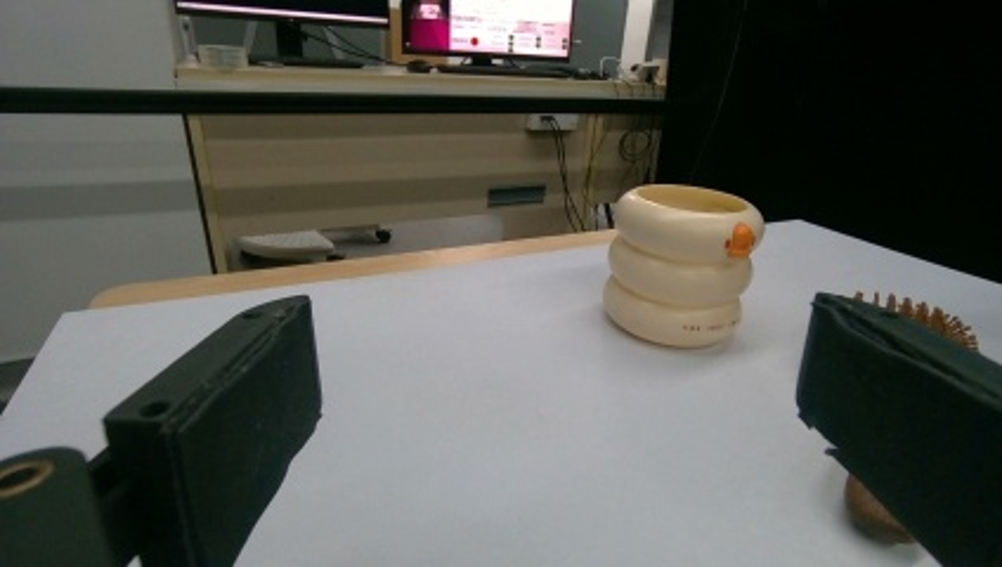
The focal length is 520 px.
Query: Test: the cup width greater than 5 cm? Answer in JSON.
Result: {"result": true}
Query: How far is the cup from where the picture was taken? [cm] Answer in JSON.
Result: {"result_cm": 34.2}
